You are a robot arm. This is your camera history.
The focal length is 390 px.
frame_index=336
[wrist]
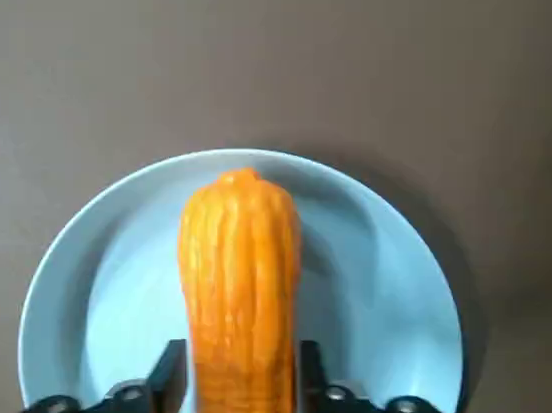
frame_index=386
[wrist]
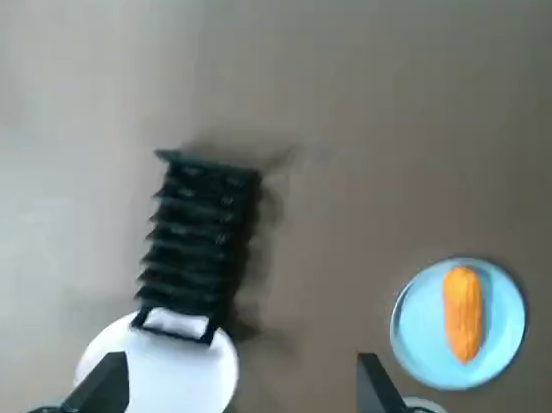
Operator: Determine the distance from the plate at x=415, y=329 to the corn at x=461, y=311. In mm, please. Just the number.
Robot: 67
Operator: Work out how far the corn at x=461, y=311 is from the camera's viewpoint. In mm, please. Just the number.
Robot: 518
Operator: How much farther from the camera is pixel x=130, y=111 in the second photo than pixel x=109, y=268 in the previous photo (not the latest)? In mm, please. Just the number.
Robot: 343
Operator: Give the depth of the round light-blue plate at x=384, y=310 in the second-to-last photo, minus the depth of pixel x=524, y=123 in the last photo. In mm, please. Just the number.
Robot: -349
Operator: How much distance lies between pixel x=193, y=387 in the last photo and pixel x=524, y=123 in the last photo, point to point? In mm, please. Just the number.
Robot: 544
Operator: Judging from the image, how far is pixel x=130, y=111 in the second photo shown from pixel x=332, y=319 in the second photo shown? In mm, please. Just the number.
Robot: 395
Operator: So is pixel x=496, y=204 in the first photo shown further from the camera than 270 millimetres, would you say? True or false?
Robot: false
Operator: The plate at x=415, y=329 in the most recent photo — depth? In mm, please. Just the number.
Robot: 545
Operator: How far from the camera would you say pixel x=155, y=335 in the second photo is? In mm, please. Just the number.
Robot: 469
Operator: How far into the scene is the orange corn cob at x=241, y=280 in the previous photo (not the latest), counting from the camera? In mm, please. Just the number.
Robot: 120
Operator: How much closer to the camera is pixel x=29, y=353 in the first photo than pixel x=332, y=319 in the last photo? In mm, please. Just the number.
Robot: 385
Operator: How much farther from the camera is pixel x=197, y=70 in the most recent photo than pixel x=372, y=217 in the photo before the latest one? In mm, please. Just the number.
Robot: 344
